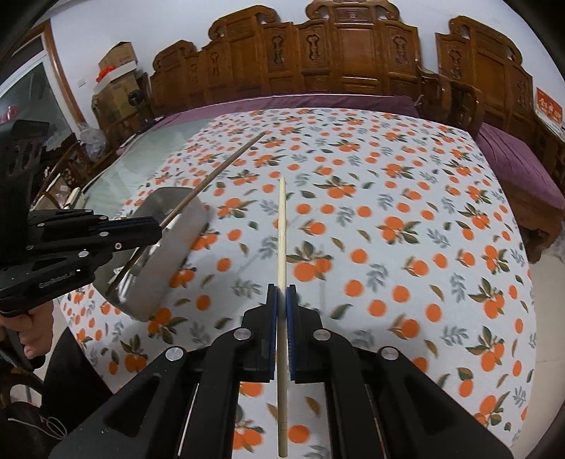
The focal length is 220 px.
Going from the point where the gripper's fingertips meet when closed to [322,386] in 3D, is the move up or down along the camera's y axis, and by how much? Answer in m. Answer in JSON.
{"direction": "down", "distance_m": 0.103}

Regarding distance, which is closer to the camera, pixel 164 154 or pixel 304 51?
pixel 164 154

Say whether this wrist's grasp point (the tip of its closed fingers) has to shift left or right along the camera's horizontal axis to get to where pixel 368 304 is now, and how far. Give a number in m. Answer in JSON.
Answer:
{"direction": "right", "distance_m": 0.091}

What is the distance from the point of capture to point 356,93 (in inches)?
37.14

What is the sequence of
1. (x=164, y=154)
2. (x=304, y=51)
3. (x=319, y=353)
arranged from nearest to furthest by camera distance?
1. (x=319, y=353)
2. (x=164, y=154)
3. (x=304, y=51)

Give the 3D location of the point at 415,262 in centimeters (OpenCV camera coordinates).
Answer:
(16.0, 2.9, 22.4)

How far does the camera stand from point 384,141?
395mm

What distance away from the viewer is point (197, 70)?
3.868 feet

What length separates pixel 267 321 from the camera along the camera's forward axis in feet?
0.29

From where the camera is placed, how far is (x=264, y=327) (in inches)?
3.38

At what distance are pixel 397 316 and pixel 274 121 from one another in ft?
1.82

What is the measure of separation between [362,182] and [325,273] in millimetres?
174

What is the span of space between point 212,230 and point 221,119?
0.53 meters

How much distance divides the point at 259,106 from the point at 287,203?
3.113ft

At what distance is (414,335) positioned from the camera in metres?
0.17

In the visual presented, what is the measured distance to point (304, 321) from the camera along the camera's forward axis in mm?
93

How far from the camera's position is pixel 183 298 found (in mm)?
255

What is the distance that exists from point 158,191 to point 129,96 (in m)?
1.78

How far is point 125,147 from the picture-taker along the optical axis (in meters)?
1.23

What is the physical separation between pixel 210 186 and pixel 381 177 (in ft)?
1.02

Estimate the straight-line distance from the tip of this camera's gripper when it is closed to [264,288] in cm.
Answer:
12.0

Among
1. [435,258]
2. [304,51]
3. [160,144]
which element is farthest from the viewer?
[304,51]

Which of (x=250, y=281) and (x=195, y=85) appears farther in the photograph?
(x=195, y=85)

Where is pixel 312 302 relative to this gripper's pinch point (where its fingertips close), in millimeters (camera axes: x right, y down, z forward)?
(33, 32, 95)

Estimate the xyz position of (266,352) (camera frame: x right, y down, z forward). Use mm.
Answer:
(-6, 43, 73)

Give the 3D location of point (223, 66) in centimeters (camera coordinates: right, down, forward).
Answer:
(-39.4, -117.8, 110.8)

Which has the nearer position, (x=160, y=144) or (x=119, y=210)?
(x=119, y=210)
